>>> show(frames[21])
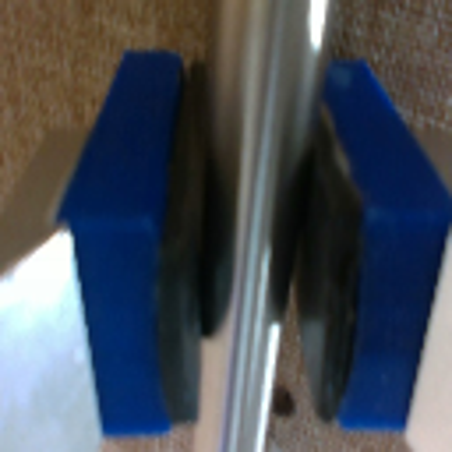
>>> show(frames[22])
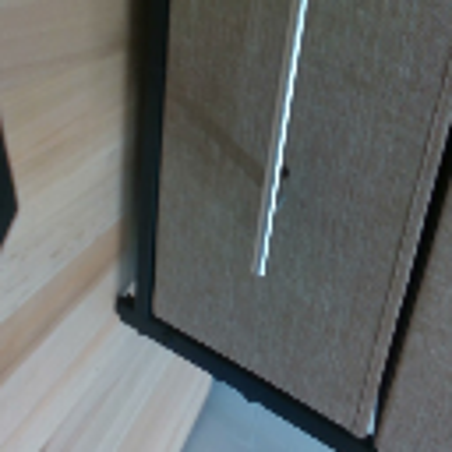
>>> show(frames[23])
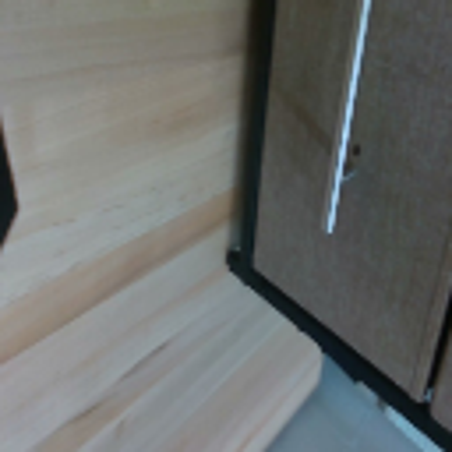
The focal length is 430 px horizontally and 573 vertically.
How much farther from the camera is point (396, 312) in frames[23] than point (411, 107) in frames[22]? 107 mm
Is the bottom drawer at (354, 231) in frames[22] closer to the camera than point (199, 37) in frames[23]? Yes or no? yes
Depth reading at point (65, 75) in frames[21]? 229 mm
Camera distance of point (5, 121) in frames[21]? 235 mm
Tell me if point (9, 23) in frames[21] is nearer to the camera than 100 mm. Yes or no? no
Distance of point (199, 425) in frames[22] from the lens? 812 mm
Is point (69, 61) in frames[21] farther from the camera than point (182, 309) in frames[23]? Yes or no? no
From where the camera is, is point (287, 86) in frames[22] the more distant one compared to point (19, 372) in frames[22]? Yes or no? no
